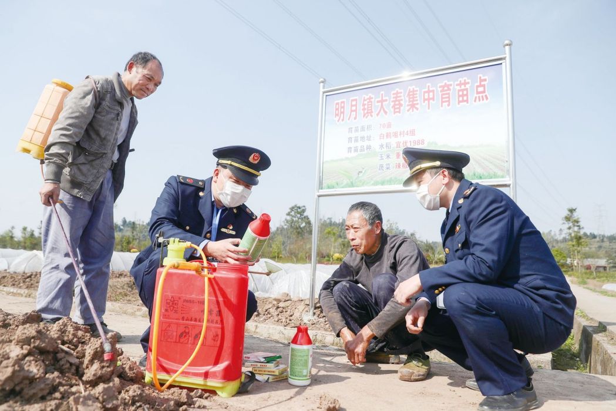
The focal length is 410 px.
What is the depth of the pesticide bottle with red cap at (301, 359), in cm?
226.4
